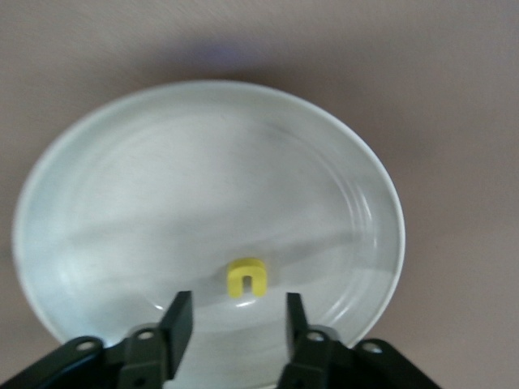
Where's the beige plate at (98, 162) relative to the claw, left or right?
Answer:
left
